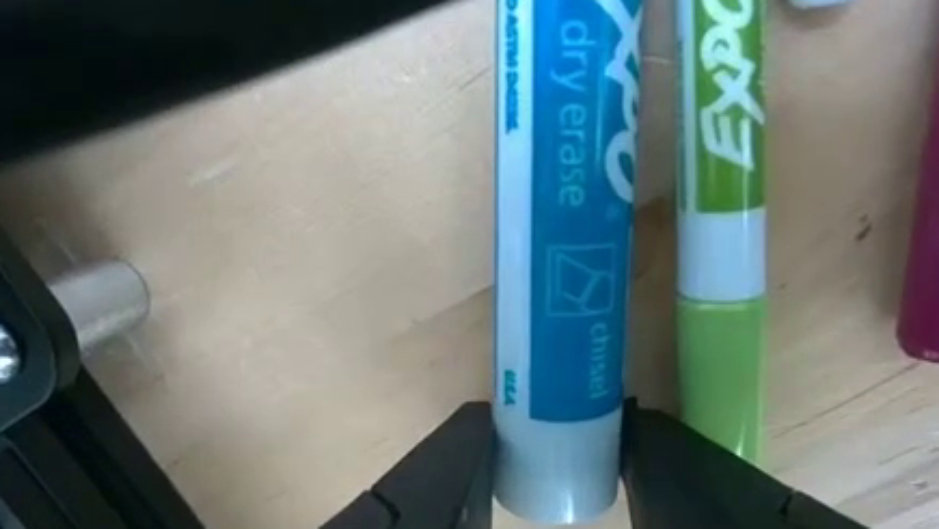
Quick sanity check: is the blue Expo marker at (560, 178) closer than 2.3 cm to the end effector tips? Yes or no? No.
